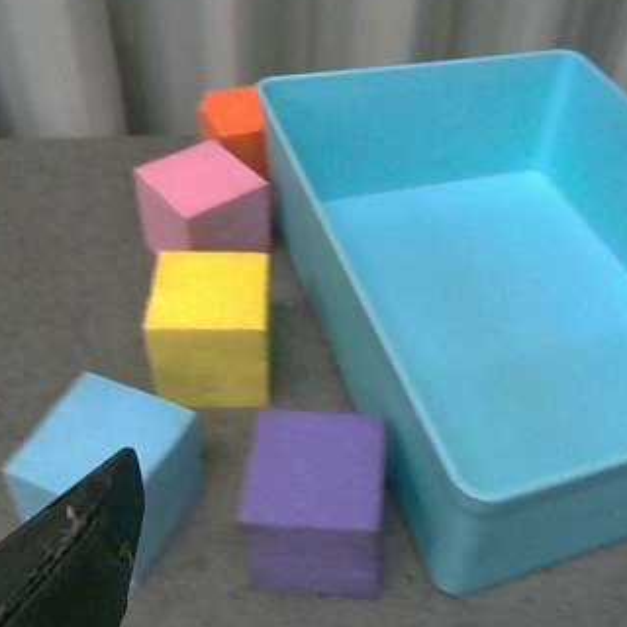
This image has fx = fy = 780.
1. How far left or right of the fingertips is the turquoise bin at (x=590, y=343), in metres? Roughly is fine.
0.12 m to the right, approximately.
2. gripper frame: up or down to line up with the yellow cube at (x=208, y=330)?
Move the gripper down.
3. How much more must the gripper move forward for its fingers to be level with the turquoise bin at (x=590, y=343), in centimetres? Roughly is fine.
About 33 cm along the axis.
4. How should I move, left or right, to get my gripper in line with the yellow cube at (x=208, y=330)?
Hmm, left.
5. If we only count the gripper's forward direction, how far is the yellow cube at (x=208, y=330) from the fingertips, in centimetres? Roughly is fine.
About 24 cm along the axis.
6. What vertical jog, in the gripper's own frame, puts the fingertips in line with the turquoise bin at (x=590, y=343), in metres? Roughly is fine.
It's 0.20 m down in the gripper's frame.
